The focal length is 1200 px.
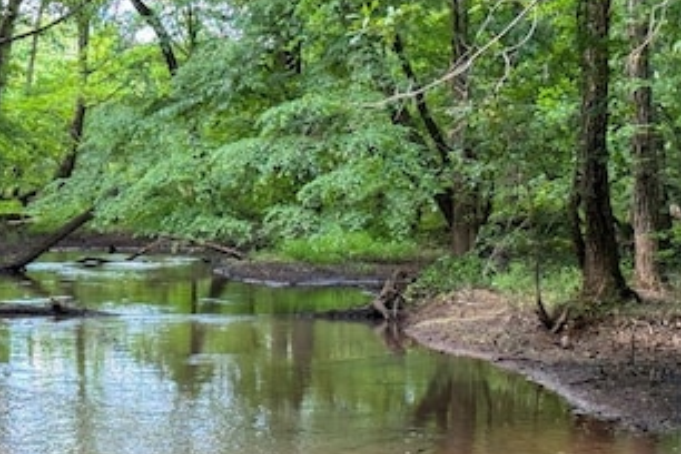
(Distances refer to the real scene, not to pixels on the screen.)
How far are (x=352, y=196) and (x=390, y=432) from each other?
665cm

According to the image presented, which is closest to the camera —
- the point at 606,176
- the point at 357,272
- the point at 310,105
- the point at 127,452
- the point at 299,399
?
the point at 127,452

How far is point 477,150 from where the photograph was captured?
581 inches

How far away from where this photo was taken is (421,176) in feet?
52.4

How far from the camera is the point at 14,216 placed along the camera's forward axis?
100 feet

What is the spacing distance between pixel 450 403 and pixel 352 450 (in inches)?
84.5

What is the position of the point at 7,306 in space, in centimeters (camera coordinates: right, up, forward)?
(-479, -114, 1724)

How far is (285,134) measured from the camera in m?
17.0

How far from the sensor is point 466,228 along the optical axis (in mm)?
18100

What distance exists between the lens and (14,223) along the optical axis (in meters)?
30.1

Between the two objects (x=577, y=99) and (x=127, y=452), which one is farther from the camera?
(x=577, y=99)

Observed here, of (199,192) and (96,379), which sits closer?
(96,379)

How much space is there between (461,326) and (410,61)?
5141 mm

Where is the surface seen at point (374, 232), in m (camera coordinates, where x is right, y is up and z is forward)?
(0.55, -0.09, 18.98)

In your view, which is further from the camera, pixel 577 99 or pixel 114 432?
pixel 577 99

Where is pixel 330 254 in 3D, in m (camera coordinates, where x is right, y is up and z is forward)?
(-0.21, -0.58, 24.56)

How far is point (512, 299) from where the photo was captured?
15327 millimetres

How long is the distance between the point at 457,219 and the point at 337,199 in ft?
7.98

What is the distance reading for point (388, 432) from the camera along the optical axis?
31.7 feet

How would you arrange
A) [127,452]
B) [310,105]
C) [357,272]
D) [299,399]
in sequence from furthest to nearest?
[357,272] → [310,105] → [299,399] → [127,452]

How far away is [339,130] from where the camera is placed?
655 inches

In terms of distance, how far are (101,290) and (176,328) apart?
5.56m

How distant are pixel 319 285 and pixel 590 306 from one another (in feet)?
33.8
